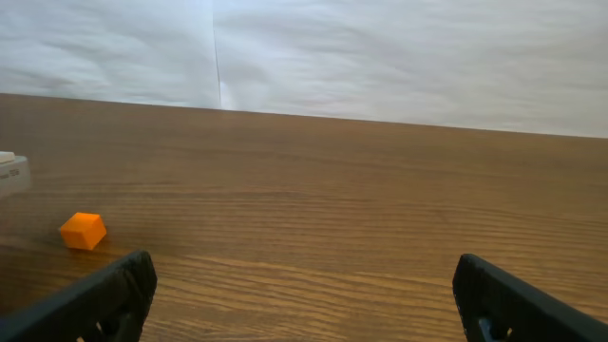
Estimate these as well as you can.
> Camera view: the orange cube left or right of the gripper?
left
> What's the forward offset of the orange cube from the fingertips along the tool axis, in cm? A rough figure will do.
17 cm
